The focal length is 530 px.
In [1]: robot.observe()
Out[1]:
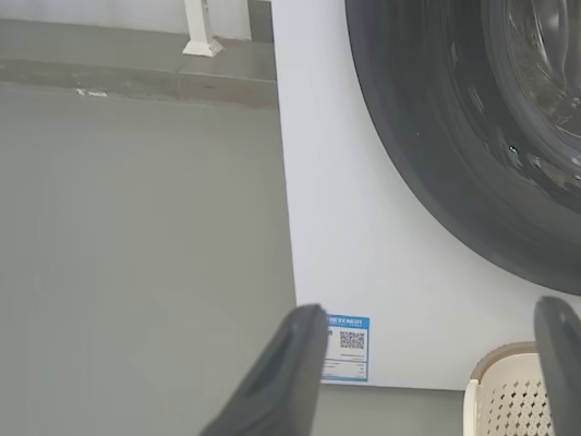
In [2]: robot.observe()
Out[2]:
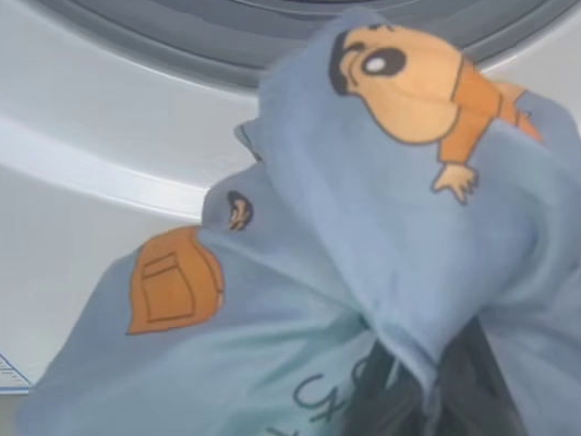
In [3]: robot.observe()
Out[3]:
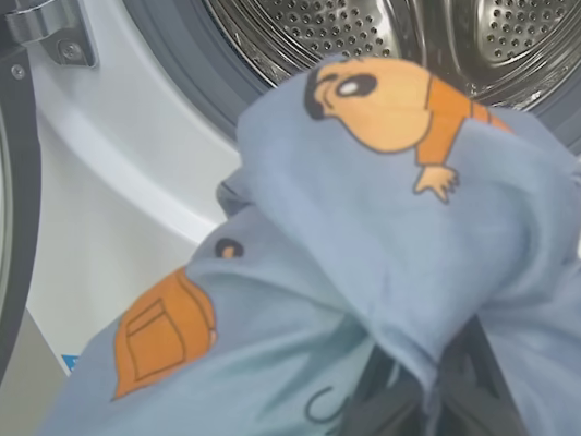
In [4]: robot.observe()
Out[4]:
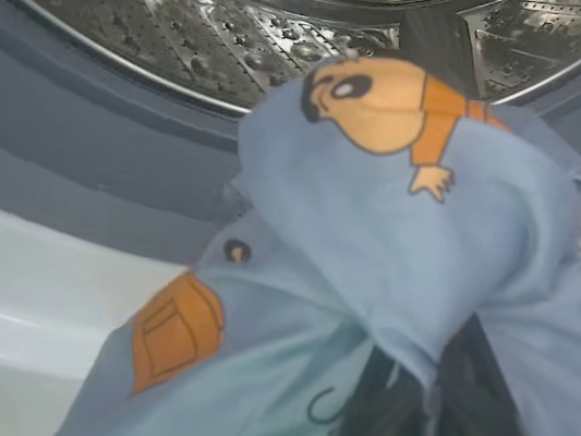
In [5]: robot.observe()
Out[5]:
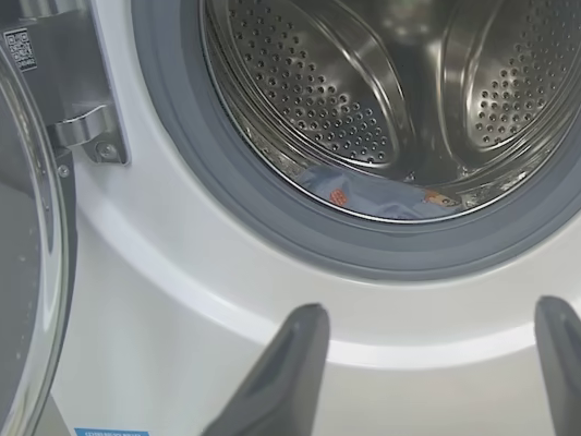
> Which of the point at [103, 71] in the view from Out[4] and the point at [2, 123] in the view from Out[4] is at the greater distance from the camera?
the point at [103, 71] in the view from Out[4]
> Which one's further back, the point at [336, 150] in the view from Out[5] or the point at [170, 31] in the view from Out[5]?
the point at [336, 150] in the view from Out[5]
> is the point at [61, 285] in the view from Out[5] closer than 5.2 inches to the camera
no
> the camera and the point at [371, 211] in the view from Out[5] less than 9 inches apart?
no
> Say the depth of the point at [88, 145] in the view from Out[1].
46.3 inches
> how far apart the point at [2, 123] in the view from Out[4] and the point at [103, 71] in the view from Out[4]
1.9 inches
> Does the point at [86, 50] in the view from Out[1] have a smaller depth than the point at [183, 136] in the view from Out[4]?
no
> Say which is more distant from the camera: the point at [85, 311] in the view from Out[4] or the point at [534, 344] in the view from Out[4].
the point at [85, 311] in the view from Out[4]
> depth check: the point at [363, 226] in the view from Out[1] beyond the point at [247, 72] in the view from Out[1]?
no
